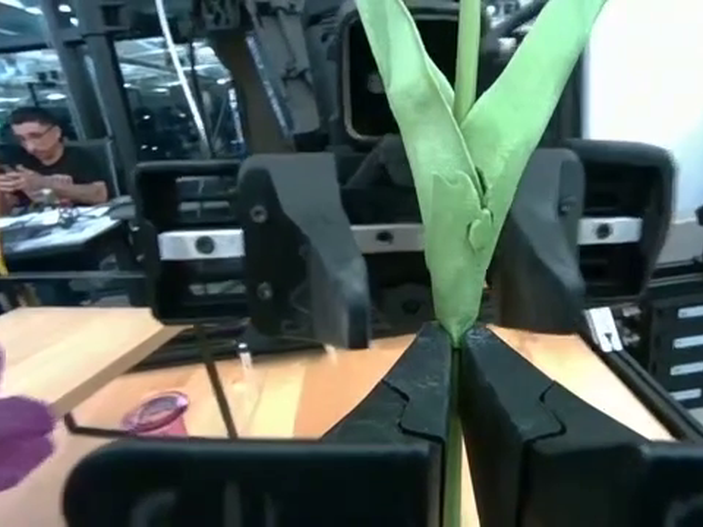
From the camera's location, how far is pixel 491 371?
0.254 feet

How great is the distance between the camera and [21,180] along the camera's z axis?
2467 millimetres

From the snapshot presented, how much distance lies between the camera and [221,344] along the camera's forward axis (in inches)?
24.85

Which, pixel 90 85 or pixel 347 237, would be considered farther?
pixel 90 85

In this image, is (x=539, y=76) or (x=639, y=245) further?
(x=639, y=245)

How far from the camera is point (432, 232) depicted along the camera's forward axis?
0.098 meters

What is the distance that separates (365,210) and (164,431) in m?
0.182

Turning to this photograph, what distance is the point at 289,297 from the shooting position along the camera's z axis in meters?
0.152

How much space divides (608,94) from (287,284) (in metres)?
3.106

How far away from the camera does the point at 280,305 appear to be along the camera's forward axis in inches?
6.05

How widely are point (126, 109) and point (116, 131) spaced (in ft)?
0.158

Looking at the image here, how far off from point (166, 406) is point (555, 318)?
0.775ft

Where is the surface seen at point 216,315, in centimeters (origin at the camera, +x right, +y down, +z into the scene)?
(-4.8, 1.9, 17.5)

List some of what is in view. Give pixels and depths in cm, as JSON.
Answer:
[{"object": "green stem", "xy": [466, 220], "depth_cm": 9.6}]

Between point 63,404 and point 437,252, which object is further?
point 63,404

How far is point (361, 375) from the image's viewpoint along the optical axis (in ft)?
1.776

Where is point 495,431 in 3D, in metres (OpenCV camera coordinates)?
(0.022, 0.025, 0.069)

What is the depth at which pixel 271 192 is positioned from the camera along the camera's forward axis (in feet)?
0.474
